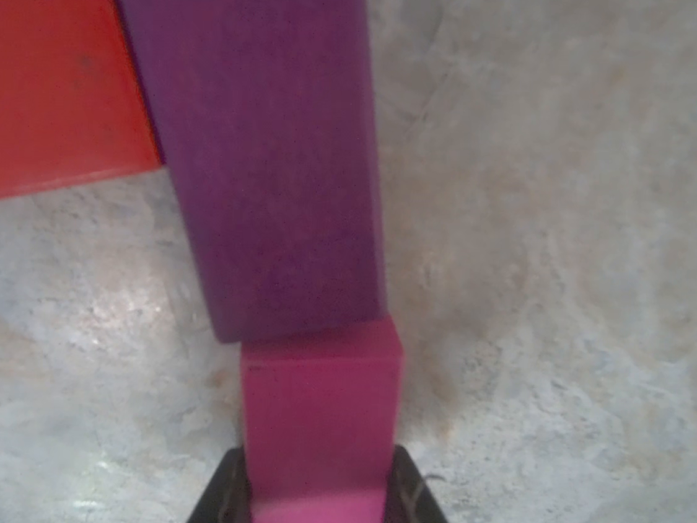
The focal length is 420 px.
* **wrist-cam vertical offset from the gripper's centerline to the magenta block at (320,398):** 0.030 m up
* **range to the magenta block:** 0.073 m
